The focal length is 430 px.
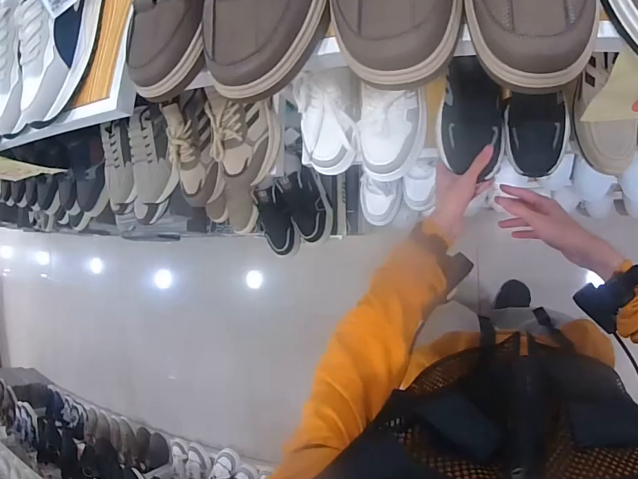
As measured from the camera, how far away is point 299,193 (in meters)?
1.093

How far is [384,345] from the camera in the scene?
449 mm

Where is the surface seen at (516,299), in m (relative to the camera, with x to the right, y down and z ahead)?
(0.633, 0.214, 1.278)

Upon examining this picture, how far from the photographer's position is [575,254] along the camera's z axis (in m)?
0.434

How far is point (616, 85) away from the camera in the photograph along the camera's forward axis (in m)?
0.288

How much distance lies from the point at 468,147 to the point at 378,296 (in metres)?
0.255

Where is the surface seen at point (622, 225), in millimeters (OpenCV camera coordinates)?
(978, -13, 1125)

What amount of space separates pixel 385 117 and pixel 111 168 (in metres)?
0.623

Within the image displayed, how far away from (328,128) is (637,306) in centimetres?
50.5

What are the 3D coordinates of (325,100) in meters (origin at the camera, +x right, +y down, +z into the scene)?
(0.006, -0.213, 0.631)

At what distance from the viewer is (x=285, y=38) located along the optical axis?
288mm

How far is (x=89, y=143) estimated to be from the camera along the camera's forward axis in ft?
2.830

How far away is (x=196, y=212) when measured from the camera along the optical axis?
1232 mm

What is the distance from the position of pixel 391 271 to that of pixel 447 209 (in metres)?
0.116

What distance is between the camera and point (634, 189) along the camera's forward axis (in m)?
0.789

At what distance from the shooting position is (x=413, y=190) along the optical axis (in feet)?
3.297
